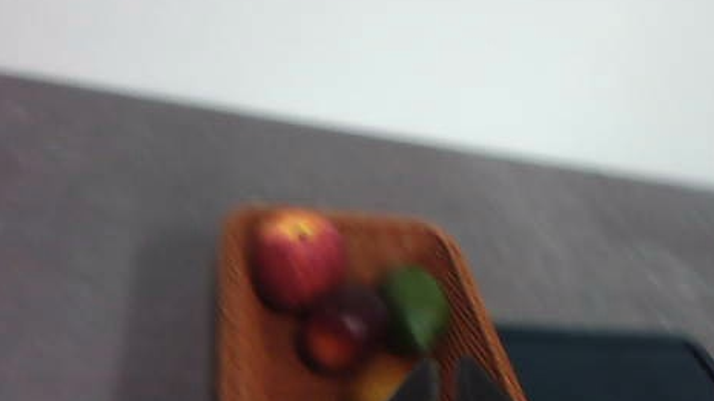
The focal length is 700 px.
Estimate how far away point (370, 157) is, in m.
0.831
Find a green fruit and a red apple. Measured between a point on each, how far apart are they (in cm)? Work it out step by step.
Green fruit: pixel (413, 295), depth: about 52.8 cm
Red apple: pixel (298, 248), depth: about 51.4 cm
Offset in the image plane: about 9.2 cm
Depth offset = 52.8 - 51.4 = 1.4 cm
Straight-line distance = sqrt(offset in the image plane^2 + depth offset^2) = sqrt(9.2^2 + 1.4^2) = 9.3 cm
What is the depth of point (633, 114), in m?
0.966
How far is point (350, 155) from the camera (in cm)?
81.9
